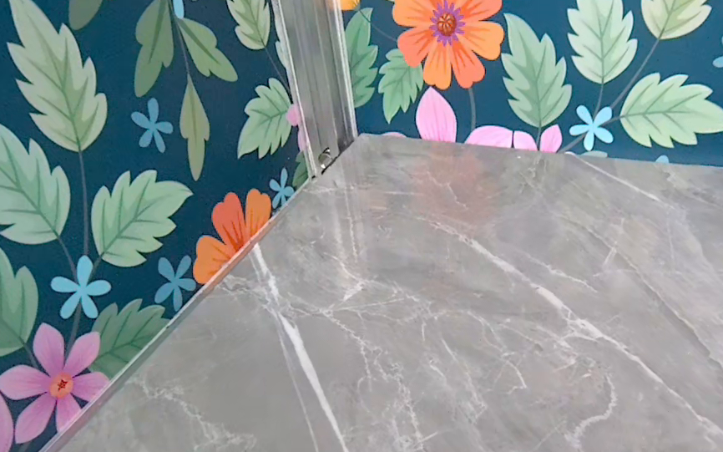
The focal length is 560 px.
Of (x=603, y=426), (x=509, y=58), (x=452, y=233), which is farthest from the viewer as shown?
(x=509, y=58)

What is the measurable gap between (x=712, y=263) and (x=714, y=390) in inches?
3.78

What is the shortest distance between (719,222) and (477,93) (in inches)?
8.29

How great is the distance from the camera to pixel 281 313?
0.306 m

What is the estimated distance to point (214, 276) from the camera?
0.413 meters

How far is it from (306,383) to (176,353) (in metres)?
0.074

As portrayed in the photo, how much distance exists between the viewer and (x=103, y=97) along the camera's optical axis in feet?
1.138

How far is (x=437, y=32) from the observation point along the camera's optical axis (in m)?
0.456

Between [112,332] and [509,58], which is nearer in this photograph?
[112,332]

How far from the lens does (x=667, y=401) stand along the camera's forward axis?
214mm

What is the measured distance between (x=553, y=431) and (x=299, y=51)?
14.20 inches

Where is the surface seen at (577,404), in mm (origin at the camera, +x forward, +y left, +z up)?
(220, -92, -71)

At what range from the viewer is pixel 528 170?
0.406 m

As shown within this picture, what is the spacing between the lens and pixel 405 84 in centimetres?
48.8

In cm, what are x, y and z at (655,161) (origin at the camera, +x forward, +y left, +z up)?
(39.0, -21.3, 4.4)

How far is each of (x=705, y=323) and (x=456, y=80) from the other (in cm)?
27.7

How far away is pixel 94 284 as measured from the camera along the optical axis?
34.2 cm

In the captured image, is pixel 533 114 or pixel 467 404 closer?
pixel 467 404

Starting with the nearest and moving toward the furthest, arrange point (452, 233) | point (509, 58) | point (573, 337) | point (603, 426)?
point (603, 426)
point (573, 337)
point (452, 233)
point (509, 58)

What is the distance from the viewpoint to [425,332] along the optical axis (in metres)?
0.276

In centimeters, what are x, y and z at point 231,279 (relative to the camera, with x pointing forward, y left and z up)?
(34.2, 7.3, -3.2)

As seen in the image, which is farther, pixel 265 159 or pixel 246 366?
pixel 265 159

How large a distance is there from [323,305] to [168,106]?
16.3cm
